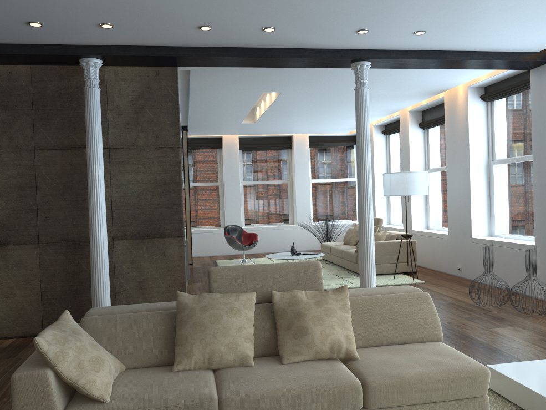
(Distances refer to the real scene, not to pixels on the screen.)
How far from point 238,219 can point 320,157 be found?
281 centimetres

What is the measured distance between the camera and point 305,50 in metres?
5.32

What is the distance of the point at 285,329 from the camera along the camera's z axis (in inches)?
122

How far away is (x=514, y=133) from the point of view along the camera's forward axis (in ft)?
23.4

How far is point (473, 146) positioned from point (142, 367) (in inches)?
250

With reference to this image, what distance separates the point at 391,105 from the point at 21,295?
21.8 feet

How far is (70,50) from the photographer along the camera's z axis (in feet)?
16.1

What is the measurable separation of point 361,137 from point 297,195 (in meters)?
7.15

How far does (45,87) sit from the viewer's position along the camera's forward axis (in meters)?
5.26

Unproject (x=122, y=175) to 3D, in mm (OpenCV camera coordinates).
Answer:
(-1660, -329, 5405)

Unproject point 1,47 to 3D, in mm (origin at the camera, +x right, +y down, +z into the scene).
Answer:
(-2642, -1534, 4788)

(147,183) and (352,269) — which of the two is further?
(352,269)

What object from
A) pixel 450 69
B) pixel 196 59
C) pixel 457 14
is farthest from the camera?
pixel 450 69

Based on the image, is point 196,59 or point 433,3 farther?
point 196,59

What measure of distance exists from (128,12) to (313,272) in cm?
267

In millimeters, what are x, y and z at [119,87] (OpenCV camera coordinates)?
(-1685, -1290, 5395)

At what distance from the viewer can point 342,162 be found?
1329 centimetres

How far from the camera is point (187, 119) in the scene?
9.97 meters

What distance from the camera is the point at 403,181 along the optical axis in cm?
751

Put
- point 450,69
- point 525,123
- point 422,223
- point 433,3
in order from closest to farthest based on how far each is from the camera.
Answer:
point 433,3 < point 450,69 < point 525,123 < point 422,223

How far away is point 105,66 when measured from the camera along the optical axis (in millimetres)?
5373

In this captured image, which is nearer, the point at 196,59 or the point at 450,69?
the point at 196,59

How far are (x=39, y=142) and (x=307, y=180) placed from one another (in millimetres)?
8231
